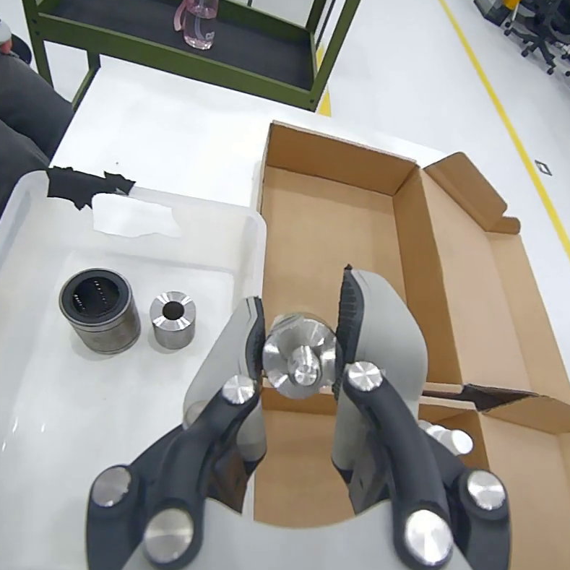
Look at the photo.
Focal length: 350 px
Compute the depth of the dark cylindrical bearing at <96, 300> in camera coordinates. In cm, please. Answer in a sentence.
In this image, the depth of the dark cylindrical bearing at <96, 300> is roughly 30.0 centimetres.
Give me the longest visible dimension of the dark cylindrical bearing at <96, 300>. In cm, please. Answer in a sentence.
The real-world length of the dark cylindrical bearing at <96, 300> comes to approximately 7.8 centimetres.
